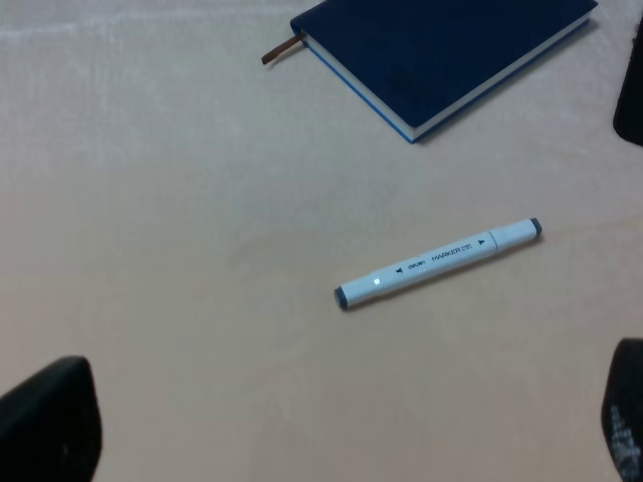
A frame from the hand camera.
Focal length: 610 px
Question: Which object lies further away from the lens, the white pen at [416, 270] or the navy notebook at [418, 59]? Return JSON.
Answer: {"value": "navy notebook"}

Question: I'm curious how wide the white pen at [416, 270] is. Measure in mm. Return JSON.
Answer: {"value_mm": 16}

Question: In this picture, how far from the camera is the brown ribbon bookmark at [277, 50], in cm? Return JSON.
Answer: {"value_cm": 49}

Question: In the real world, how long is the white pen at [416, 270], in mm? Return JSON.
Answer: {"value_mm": 149}

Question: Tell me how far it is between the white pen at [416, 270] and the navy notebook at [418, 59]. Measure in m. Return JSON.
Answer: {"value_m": 0.18}

